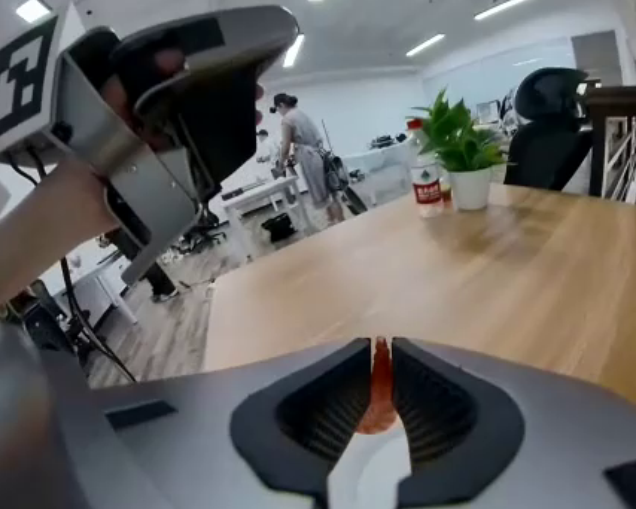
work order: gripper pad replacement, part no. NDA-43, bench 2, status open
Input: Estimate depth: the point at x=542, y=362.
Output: 14.4 cm.
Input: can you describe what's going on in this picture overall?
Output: it's a bright indoor workspace seen from a gripper, with black jaws closed around a reddish-orange and white object near the bottom. a wooden table holds a potted plant and a bottle with a red cap, and another gripper device is held up on the left. people are standing by white tables in the background.
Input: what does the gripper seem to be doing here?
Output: holding a reddish-orange and white object
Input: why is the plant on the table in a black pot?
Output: it's actually in a white pot.
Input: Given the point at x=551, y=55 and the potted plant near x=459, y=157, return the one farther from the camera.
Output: The point at x=551, y=55.
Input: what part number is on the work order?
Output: the part number is NDA-43.
